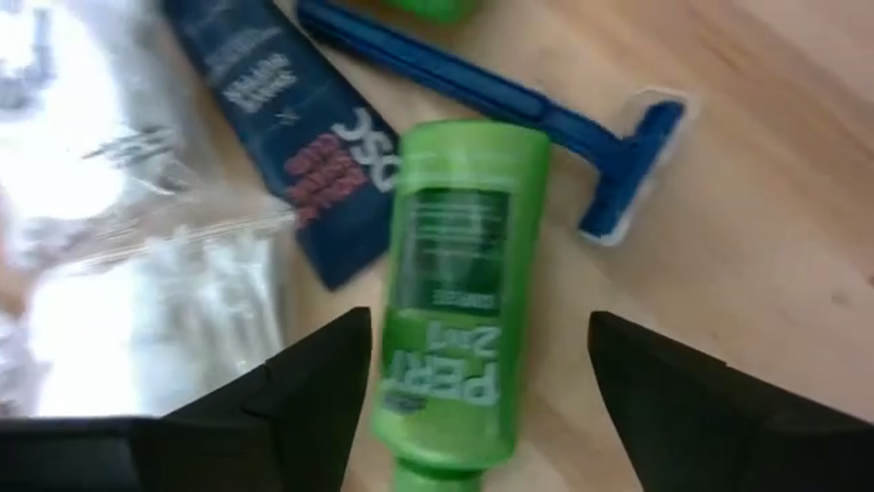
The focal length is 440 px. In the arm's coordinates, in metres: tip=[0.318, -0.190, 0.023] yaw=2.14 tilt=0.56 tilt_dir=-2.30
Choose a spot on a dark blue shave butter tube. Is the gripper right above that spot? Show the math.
Dark blue shave butter tube: pixel (320, 142)
Spot straight below the gripper: (481, 327)
Error right in the picture ≈ -0.043 m
Error up in the picture ≈ 0.051 m
Picture right, in the arm's axes = (cos(yaw), sin(yaw)) = (cos(2.14), sin(2.14)) = (-0.539, 0.842)
Picture up, in the arm's axes = (-sin(yaw), cos(yaw)) = (-0.842, -0.539)
Move = error right × picture right + error up × picture up = -0.043 × (-0.539, 0.842) + 0.051 × (-0.842, -0.539) = (-0.020, -0.064) m
Goal = tip + move = (0.318, -0.190) + (-0.020, -0.064) = (0.298, -0.254) m
Distance to move = √((-0.020)² + (-0.064)²) = 0.067 m
Lined up (within 0.02 m)? 0.067 ≥ 0.02, so no
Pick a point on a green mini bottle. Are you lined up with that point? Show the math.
Green mini bottle: pixel (474, 166)
Spot straight below the gripper: (481, 327)
Error right in the picture ≈ 0.001 m
Error up in the picture ≈ 0.035 m
Picture right, in the arm's axes = (cos(yaw), sin(yaw)) = (cos(2.14), sin(2.14)) = (-0.539, 0.842)
Picture up, in the arm's axes = (-sin(yaw), cos(yaw)) = (-0.842, -0.539)
Move = error right × picture right + error up × picture up = 0.001 × (-0.539, 0.842) + 0.035 × (-0.842, -0.539) = (-0.030, -0.018) m
Goal = tip + move = (0.318, -0.190) + (-0.030, -0.018) = (0.288, -0.208) m
Distance to move = √((-0.030)² + (-0.018)²) = 0.035 m
Lined up (within 0.02 m)? 0.035 ≥ 0.02, so no
